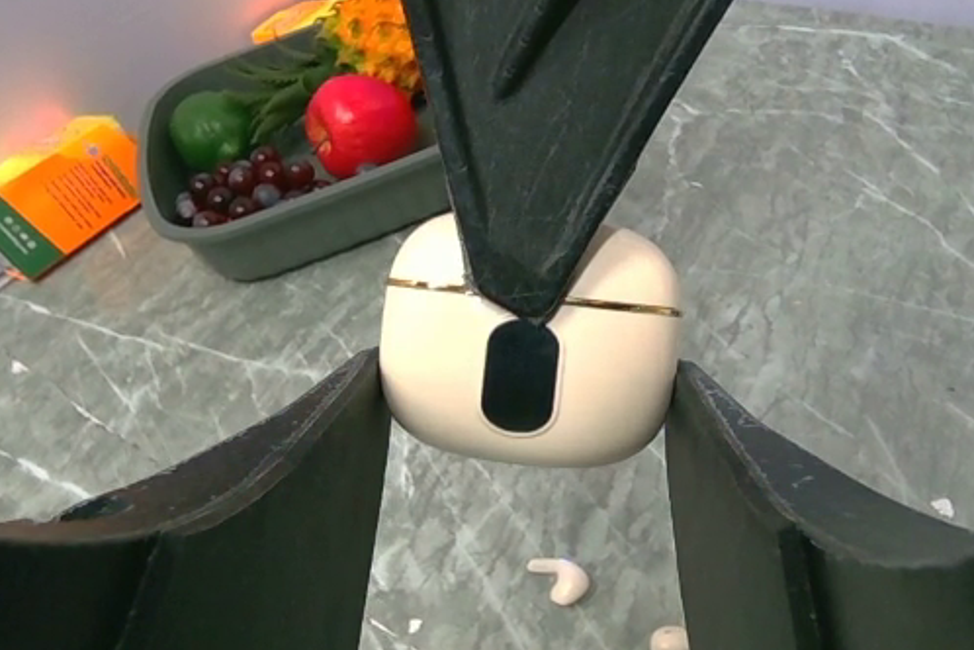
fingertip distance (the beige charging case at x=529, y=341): 2.3 cm
